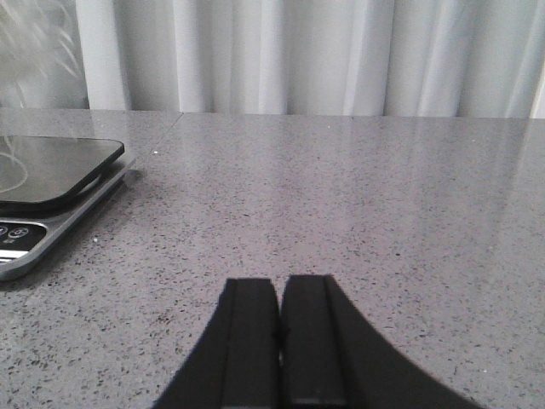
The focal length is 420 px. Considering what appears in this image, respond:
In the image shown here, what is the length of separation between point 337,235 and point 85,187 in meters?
0.205

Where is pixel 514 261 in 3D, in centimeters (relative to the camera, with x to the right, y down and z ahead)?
(17.5, 4.8, 30.3)

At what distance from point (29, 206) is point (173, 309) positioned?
13.5 cm

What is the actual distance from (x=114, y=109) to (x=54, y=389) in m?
0.559

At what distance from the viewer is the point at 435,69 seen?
2.161 ft

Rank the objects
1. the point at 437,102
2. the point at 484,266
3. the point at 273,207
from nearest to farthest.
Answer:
the point at 484,266
the point at 273,207
the point at 437,102

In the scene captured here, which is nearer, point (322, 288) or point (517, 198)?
point (322, 288)

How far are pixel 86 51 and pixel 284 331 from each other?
2.247 feet

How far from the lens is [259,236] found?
327 millimetres

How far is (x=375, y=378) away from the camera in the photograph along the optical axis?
0.067 metres

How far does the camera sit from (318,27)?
2.158ft

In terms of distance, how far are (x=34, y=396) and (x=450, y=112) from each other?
0.680m

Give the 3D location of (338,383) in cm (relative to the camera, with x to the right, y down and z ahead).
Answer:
(1.2, 3.2, 7.3)

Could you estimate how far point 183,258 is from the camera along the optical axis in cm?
29.7

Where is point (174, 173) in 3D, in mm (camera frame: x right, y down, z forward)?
(-101, -22, 442)

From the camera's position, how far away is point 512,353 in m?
0.222

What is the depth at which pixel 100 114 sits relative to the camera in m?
0.652

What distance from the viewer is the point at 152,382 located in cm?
20.1

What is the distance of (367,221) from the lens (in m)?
0.352

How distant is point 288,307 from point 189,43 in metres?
0.620

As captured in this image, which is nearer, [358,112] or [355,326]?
[355,326]

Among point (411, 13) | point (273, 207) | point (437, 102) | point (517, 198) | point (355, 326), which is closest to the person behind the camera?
point (355, 326)

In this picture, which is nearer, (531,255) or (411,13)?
(531,255)
